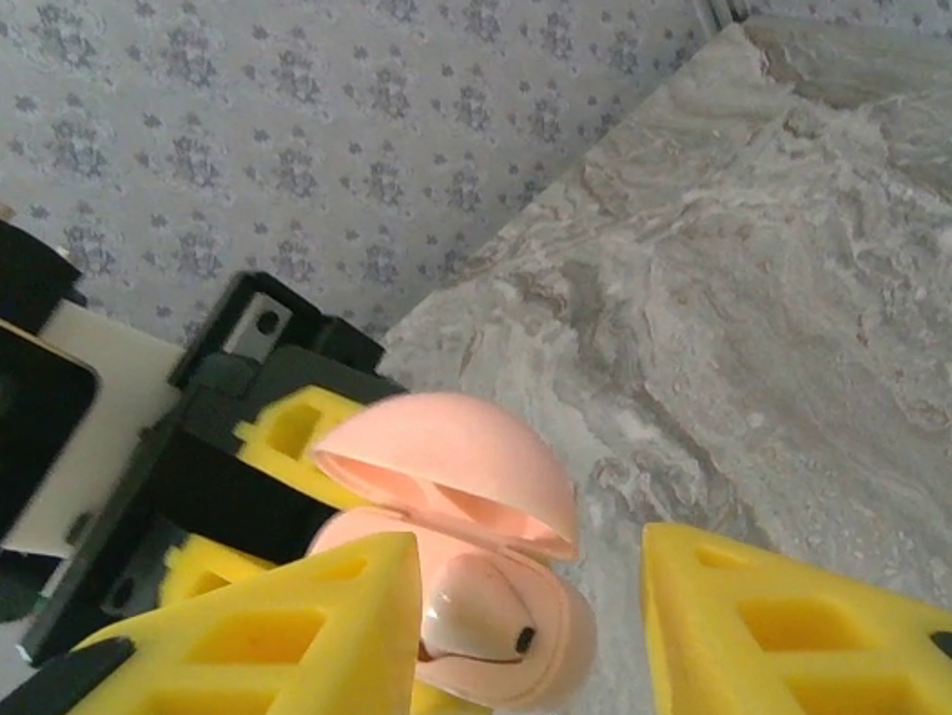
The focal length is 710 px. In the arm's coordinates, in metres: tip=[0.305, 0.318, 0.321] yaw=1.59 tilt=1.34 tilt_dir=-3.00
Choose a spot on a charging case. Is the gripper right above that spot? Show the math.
Charging case: at (450, 469)
Spot straight below the gripper: (566, 594)
Gap right in the picture ≈ -0.008 m
Gap up in the picture ≈ 0.012 m
Picture right, in the arm's axes = (cos(yaw), sin(yaw)) = (cos(1.59), sin(1.59)) = (-0.019, 1.000)
Picture up, in the arm's axes = (-sin(yaw), cos(yaw)) = (-1.000, -0.019)
Move = gap right * picture right + gap up * picture up = -0.008 * (-0.019, 1.000) + 0.012 * (-1.000, -0.019) = (-0.012, -0.008) m
New position = tip + move = (0.305, 0.318) + (-0.012, -0.008) = (0.293, 0.310) m
Length of the move = sqrt((-0.012)^2 + (-0.008)^2) = 0.014 m
Lined up (within 0.02 m)? 0.014 < 0.02, so yes
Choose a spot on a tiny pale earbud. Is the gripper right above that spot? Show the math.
Tiny pale earbud: at (477, 619)
Spot straight below the gripper: (566, 594)
Gap right in the picture ≈ -0.011 m
Gap up in the picture ≈ -0.002 m
Picture right, in the arm's axes = (cos(yaw), sin(yaw)) = (cos(1.59), sin(1.59)) = (-0.019, 1.000)
Picture up, in the arm's axes = (-sin(yaw), cos(yaw)) = (-1.000, -0.019)
Move = gap right * picture right + gap up * picture up = -0.011 * (-0.019, 1.000) + (-0.002) * (-1.000, -0.019) = (0.002, -0.011) m
New position = tip + move = (0.305, 0.318) + (0.002, -0.011) = (0.307, 0.307) m
Length of the move = sqrt(0.002^2 + (-0.011)^2) = 0.011 m
Lined up (within 0.02 m)? 0.011 < 0.02, so yes
